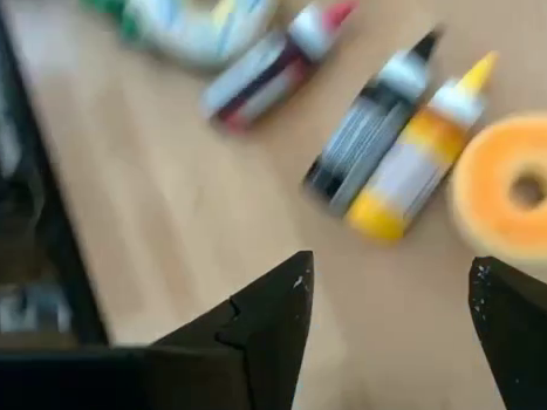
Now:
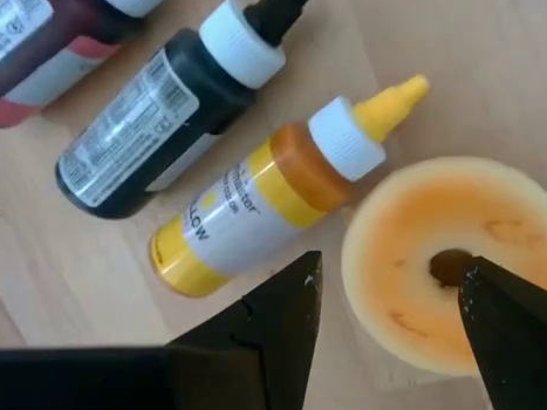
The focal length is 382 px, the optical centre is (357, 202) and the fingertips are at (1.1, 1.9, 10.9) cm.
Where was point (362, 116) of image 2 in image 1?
[462, 86]
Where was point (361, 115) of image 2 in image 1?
[462, 86]
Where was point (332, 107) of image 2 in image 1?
[446, 85]
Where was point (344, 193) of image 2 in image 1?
[459, 139]
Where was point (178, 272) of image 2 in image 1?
[367, 219]
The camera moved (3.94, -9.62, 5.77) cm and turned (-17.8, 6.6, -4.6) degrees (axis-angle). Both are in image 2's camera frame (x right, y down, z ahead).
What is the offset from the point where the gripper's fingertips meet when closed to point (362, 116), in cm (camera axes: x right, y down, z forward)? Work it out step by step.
Match in image 1: (462, 86)
Lens distortion: small
With the camera's turn undone = (462, 86) rotated by (17.8, -6.6, 4.6) degrees = (443, -48)
Disparity in y = -48 - 116 = -164 px
Pixels from centre = -48 - 202 = -250 px
Depth = (focal length * move down - pixels from centre * move ahead) / disparity = (382 * (-9.62) - (-250) * 5.77) / (-164) = (-3674.84 - (-1442.5)) / (-164) = -2232.34 / (-164) = 13.6 cm
Right of the camera = (x - centre x) * depth / focal length = (362 - 357) * 13.6 / 382 = 0.2 cm
Down from the camera = (y - centre y) * depth / focal length = (116 - 202) * 13.6 / 382 = -3.1 cm
From the fingertips = (right, down, depth) - fingertips = (0.2, -3.1, 13.6) - (1.1, 1.9, 10.9) = (-0.9, -5.0, 2.7) cm
If I closed now, would that point be between the fingertips? no
